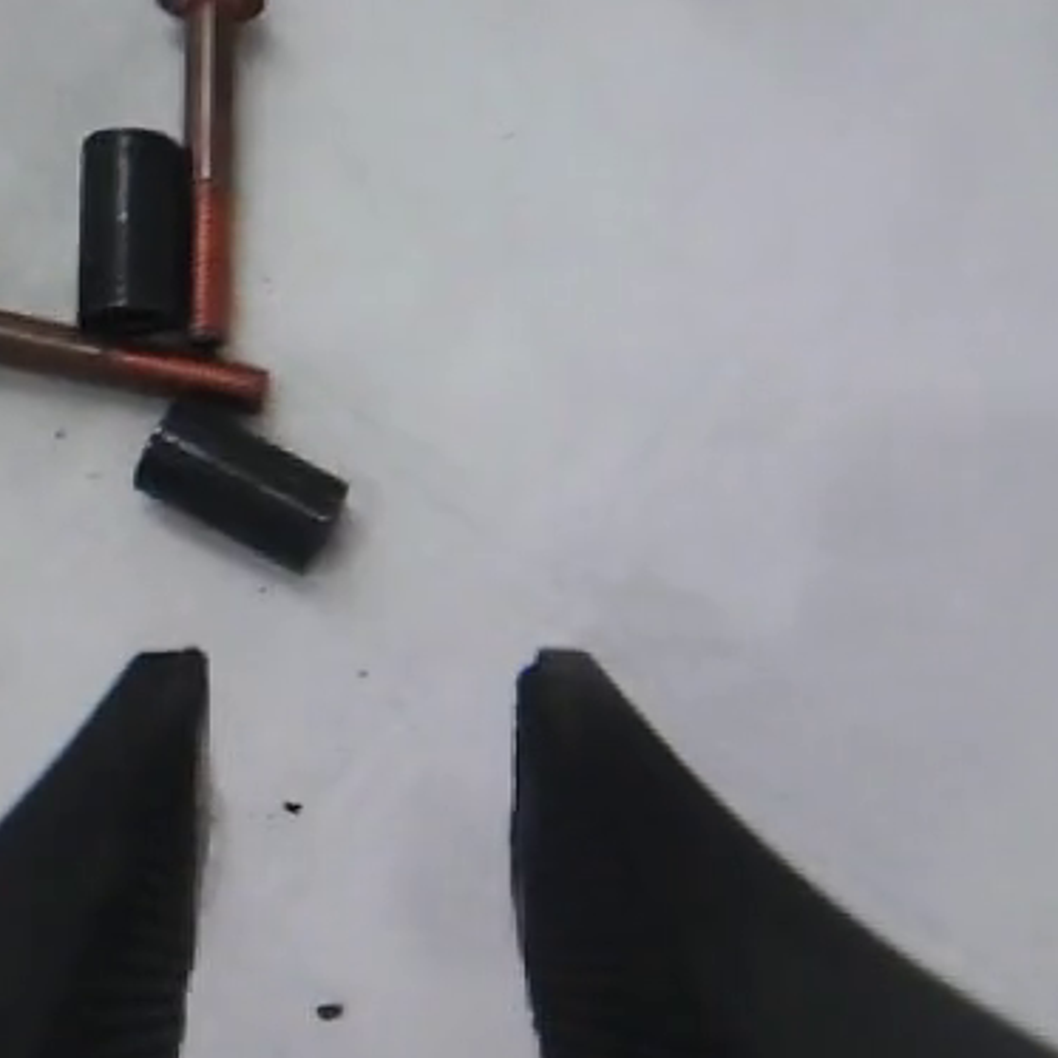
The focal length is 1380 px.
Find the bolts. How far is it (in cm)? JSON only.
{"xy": [208, 148], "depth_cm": 26.1}
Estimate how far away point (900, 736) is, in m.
0.252
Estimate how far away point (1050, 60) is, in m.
0.281
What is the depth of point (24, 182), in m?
0.269
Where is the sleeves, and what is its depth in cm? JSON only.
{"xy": [245, 483], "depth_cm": 24.2}
